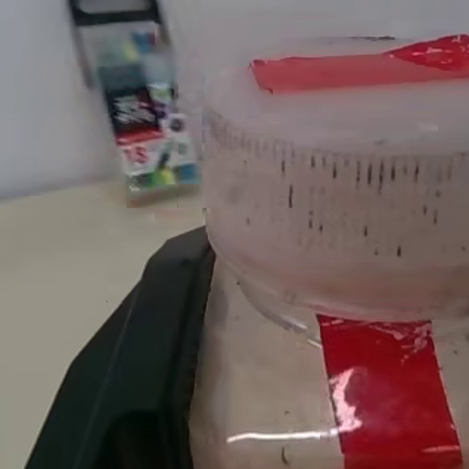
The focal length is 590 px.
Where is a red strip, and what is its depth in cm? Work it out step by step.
Pixel: (400, 441)
Opposite edges: (340, 434), (452, 417)
Span in pixels = sqrt((452 - 340)^2 + (434 - 417)^2) = 113 px
Physical span: about 1.2 cm
Distance = focal length * physical span / span in pixels = 590 * 1.2 / 113 = 6.3 cm
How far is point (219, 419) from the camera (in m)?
0.063
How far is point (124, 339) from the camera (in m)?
0.065
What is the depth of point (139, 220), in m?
0.471
